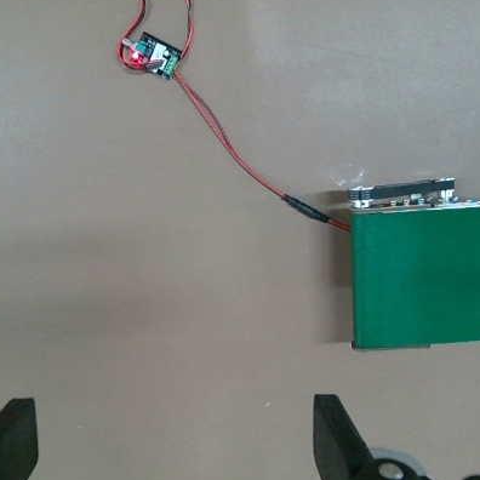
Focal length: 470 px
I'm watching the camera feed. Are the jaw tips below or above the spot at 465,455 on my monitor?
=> above
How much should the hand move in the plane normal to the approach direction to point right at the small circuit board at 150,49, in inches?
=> 2.1 inches left and 9.1 inches up
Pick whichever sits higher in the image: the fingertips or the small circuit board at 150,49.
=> the small circuit board at 150,49
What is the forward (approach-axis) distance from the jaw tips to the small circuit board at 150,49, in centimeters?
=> about 37.7 centimeters
